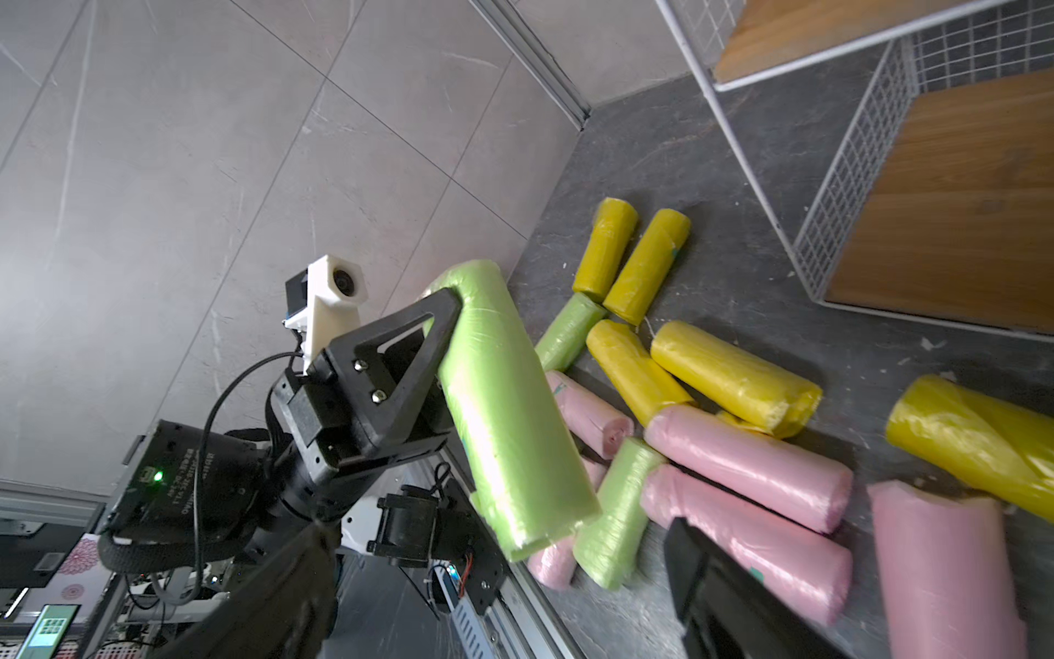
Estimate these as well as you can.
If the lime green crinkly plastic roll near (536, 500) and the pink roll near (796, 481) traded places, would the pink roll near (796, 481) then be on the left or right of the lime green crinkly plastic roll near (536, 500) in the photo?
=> Left
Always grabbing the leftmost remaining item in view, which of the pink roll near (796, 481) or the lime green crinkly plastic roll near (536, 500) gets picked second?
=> The pink roll
